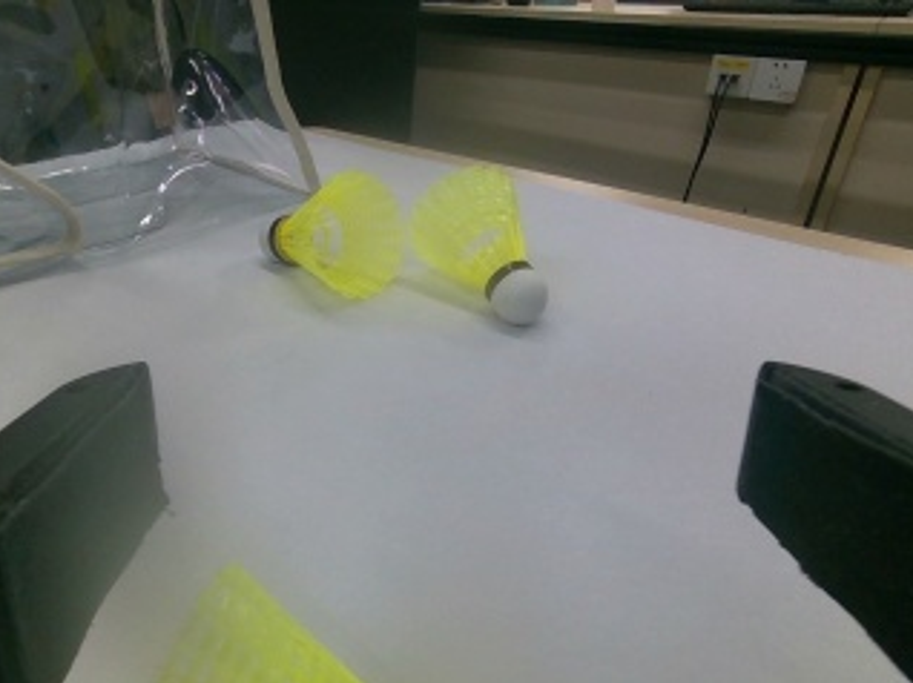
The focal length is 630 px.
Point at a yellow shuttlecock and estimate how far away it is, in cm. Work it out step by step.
Location: (466, 236)
Opposite edges: (434, 267), (521, 238)
Size in pixels = √((521 - 434)² + (267 - 238)²) = 92 px
Actual size ≈ 4.7 cm
Depth = focal length × actual size / size in pixels = 630 × 4.7 / 92 = 32.2 cm
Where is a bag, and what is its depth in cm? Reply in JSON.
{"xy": [90, 116], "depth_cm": 40.4}
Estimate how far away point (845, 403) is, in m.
0.077
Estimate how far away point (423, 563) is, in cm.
17.8
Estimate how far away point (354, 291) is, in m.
0.327
